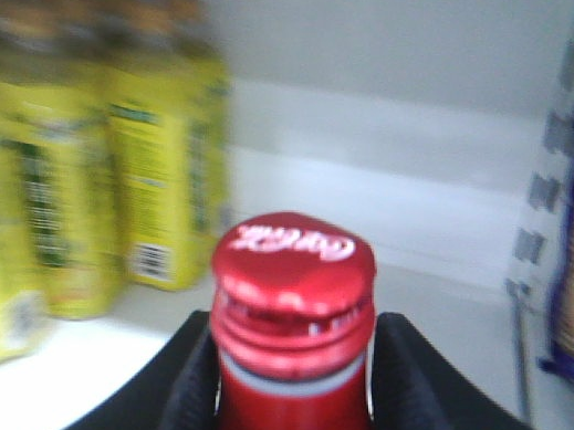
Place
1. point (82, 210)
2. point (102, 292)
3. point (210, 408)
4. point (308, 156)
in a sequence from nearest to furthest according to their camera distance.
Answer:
point (210, 408) < point (82, 210) < point (102, 292) < point (308, 156)

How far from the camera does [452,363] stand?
15.83 inches

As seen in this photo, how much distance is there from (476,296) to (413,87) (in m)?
0.192

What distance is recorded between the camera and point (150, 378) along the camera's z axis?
3.43 inches

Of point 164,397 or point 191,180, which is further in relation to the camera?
point 191,180

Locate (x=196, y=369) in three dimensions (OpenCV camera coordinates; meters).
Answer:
(-0.015, 0.026, 0.091)

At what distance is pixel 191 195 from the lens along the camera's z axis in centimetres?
43.1

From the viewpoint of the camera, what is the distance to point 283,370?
0.087 metres

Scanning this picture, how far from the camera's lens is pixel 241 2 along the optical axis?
0.467m

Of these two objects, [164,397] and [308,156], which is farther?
[308,156]

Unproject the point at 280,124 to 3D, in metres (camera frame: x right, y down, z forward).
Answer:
(-0.006, -0.083, 0.499)

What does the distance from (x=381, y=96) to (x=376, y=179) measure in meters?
0.074

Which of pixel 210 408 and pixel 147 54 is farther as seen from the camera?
pixel 147 54

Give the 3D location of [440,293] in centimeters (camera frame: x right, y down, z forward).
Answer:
(13.6, 7.0, 48.2)

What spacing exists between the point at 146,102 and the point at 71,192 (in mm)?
82

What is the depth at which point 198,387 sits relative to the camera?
9.1 centimetres

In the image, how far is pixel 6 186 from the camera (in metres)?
0.337

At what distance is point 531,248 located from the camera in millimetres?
468

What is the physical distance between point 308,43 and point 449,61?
11.7cm

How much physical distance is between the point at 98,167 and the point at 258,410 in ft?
1.073

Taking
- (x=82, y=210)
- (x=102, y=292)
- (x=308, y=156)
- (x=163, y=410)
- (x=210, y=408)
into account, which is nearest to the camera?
(x=163, y=410)

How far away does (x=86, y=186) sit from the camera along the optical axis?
0.378 meters

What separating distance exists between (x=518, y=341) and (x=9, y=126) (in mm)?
394
